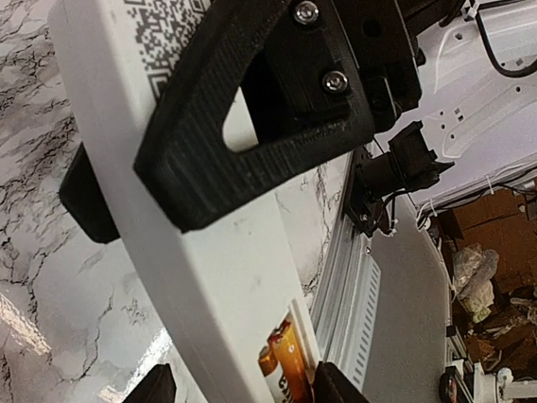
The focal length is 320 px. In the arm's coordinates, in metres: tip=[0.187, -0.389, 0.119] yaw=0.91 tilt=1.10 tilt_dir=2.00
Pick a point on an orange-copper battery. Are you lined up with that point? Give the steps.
Orange-copper battery: at (284, 340)
Where the gripper would land, going straight down: (243, 379)
Gap right in the image ≈ -0.006 m (as if seen from straight overhead; perspective puts the point's pixel right of the landing spot)
Gap up in the image ≈ 0.011 m
Image right, in the arm's axes = (cos(yaw), sin(yaw)) = (cos(0.91), sin(0.91)) = (0.614, 0.790)
Image up, in the arm's axes = (-sin(yaw), cos(yaw)) = (-0.790, 0.614)
Move = gap right × image right + gap up × image up = -0.006 × (0.614, 0.790) + 0.011 × (-0.790, 0.614) = (-0.012, 0.002) m
Goal = tip + move = (0.187, -0.389) + (-0.012, 0.002) = (0.175, -0.387) m
Length of the move = √((-0.012)² + 0.002²) = 0.012 m
Lined up (within 0.02 m)? 0.012 < 0.02, so yes
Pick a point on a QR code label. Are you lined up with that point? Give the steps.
QR code label: at (165, 15)
Where the gripper would land, going straight down: (243, 379)
Gap right in the image ≈ -0.062 m
Gap up in the image ≈ 0.067 m
Image right, in the arm's axes = (cos(yaw), sin(yaw)) = (cos(0.91), sin(0.91)) = (0.614, 0.790)
Image up, in the arm's axes = (-sin(yaw), cos(yaw)) = (-0.790, 0.614)
Move = gap right × image right + gap up × image up = -0.062 × (0.614, 0.790) + 0.067 × (-0.790, 0.614) = (-0.091, -0.008) m
Goal = tip + move = (0.187, -0.389) + (-0.091, -0.008) = (0.096, -0.397) m
Length of the move = √((-0.091)² + (-0.008)²) = 0.091 m
Lined up (within 0.02 m)? 0.091 ≥ 0.02, so no
